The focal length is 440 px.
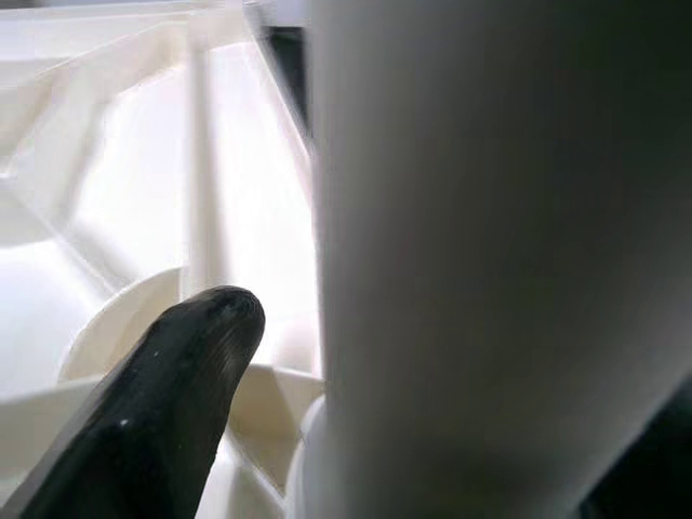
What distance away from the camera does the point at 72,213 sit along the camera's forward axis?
0.232 meters

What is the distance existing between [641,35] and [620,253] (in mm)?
21

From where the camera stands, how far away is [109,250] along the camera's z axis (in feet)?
0.672

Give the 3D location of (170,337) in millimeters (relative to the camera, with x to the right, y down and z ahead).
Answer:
(-28, 14, 70)

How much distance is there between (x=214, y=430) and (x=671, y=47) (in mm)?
73

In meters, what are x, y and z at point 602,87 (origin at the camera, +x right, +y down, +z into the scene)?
(0.023, -0.015, 0.039)

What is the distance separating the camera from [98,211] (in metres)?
0.233

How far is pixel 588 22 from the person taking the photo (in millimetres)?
38

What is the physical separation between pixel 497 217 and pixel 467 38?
1.8cm

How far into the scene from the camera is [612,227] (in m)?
0.045

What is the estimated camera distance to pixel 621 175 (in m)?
0.042

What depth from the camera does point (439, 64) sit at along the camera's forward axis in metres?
0.044

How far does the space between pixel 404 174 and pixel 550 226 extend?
18 millimetres

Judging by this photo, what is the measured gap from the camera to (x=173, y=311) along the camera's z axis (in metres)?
0.079

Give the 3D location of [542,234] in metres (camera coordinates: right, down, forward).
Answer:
(0.020, -0.002, 0.045)

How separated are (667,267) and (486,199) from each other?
0.023m

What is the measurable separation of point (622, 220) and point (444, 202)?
0.70 inches

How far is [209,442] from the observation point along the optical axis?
0.216 ft
